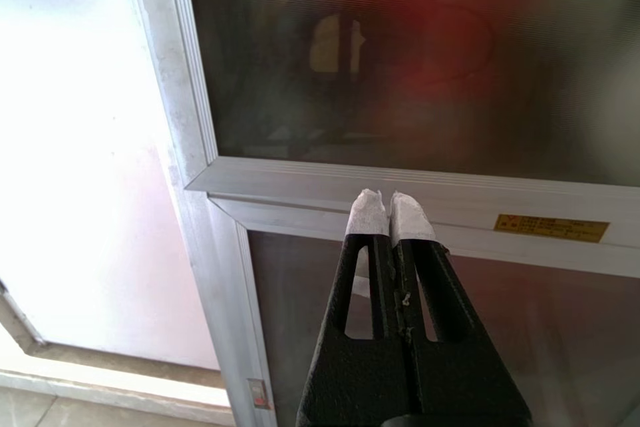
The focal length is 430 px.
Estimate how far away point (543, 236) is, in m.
0.354
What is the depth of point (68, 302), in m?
0.946
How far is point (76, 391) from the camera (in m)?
1.130
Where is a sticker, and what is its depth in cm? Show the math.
Location: (571, 230)
Opposite edges: (496, 224), (604, 232)
Span in pixels = √((604 − 496)² + (232 − 224)²) = 108 px
Actual span ≈ 8.6 cm
Depth = focal length × actual span / span in pixels = 430 × 8.6 / 108 = 34.2 cm
